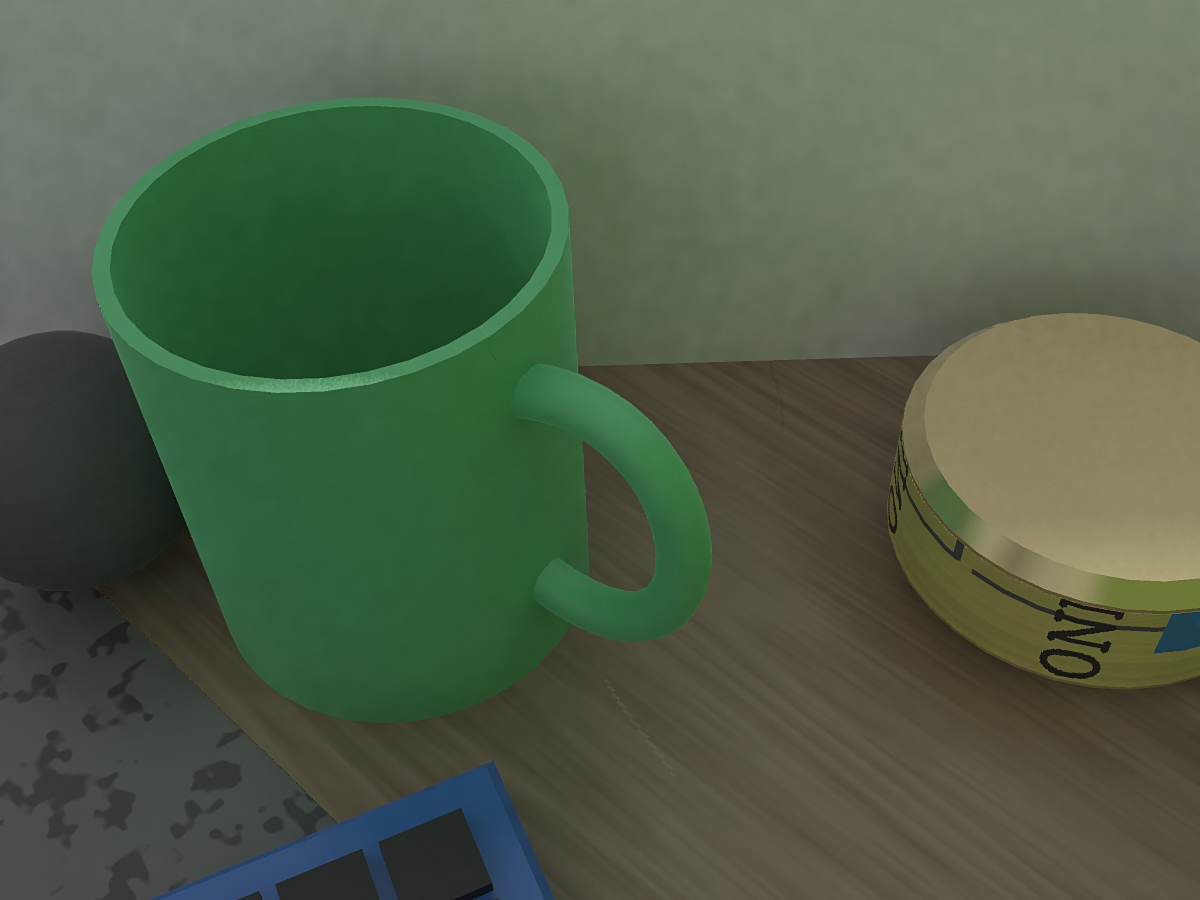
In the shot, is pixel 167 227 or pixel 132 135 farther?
pixel 132 135

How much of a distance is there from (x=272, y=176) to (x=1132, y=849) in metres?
0.21

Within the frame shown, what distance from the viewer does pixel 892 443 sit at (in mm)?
327

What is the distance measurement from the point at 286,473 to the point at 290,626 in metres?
0.05

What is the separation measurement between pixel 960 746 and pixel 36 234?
23.9 cm

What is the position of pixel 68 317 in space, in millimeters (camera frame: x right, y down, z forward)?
(-133, -33, 335)

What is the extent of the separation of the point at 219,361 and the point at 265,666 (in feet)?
0.21

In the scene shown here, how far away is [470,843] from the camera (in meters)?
0.24

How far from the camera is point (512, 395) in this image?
228 millimetres

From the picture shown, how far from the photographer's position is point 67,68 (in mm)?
284

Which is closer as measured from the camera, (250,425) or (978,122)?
(250,425)

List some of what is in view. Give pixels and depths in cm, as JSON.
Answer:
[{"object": "ball", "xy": [77, 467], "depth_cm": 26.6}]

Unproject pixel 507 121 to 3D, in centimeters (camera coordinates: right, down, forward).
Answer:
(-2.0, -7.3, 29.5)

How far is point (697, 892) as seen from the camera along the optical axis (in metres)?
0.25

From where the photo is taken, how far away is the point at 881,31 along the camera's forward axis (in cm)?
28.0

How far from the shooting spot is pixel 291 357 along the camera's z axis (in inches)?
11.78

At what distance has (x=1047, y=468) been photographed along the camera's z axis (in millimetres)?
273

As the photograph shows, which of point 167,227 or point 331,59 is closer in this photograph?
point 167,227
